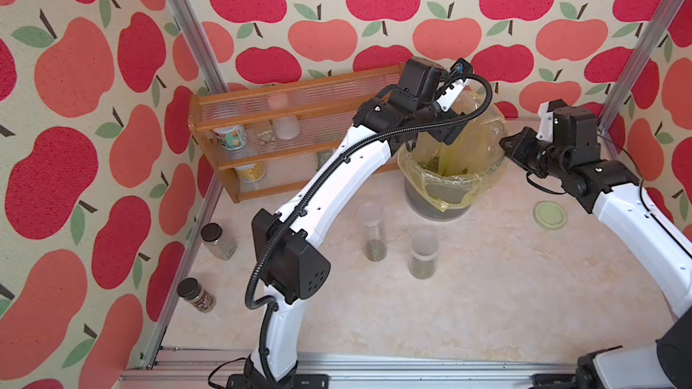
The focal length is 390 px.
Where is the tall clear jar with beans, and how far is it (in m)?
(376, 246), 0.932 m
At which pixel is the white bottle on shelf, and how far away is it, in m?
(288, 127), 0.968 m
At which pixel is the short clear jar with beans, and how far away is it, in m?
(426, 243), 0.833 m
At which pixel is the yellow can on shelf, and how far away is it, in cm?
(253, 173), 103.9 cm
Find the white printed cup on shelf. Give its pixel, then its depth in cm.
(232, 138), 93.0 cm
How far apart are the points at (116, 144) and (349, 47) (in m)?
0.59
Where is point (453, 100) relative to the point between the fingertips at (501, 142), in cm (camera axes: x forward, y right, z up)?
-12.2, -11.9, 7.2
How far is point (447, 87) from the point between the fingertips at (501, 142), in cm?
21.4
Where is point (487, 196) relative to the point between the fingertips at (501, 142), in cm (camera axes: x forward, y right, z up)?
22.8, 2.3, -13.7
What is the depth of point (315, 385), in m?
0.76
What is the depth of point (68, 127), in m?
0.64
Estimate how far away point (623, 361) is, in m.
0.59
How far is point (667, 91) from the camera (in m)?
1.00
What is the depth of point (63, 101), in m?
0.63
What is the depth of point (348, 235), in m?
0.98
